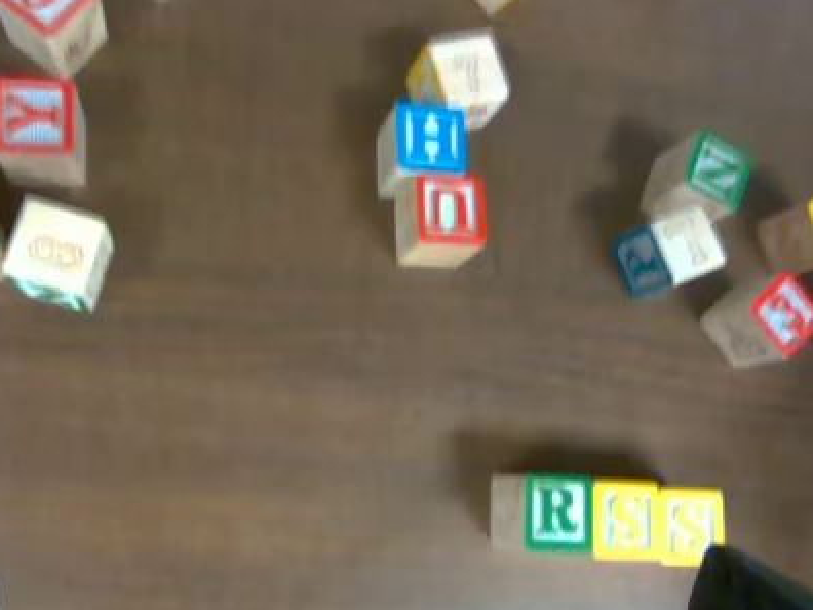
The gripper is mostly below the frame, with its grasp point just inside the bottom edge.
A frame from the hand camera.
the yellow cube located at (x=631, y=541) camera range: 26.8 cm
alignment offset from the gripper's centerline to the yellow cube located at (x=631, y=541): right: 12.6 cm, down: 11.0 cm
